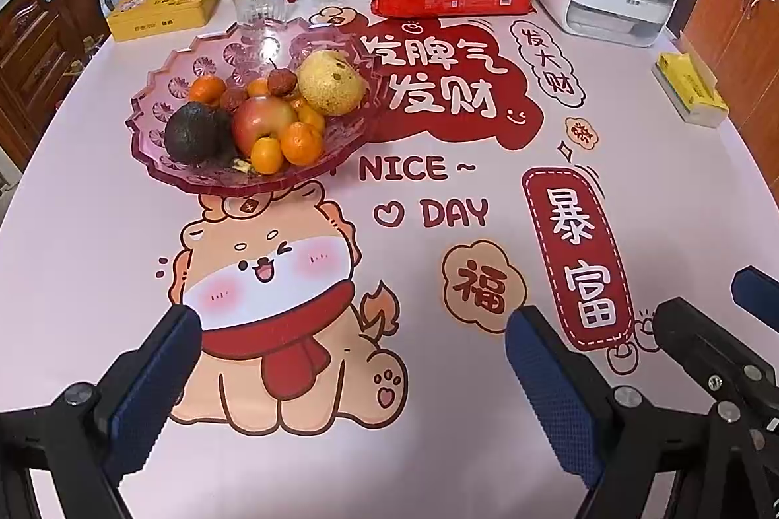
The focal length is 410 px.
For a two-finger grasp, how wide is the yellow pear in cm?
approx. 5.8 centimetres

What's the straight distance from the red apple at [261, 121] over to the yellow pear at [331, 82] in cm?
approx. 7.7 centimetres

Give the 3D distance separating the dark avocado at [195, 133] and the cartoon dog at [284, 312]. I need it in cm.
approx. 18.3 centimetres

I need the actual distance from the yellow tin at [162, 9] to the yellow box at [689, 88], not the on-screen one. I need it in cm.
approx. 86.8 centimetres

